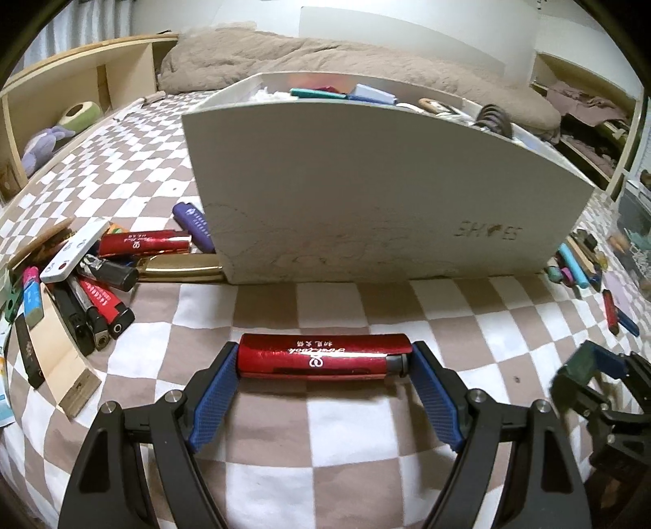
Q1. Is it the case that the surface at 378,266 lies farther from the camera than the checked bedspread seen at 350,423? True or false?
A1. true

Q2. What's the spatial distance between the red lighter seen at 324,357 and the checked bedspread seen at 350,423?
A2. 35 mm

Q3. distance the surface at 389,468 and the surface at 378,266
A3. 118 mm

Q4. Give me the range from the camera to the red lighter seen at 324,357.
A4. 104 mm

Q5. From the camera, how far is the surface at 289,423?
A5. 100 mm

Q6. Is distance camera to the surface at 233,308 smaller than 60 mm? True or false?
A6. false

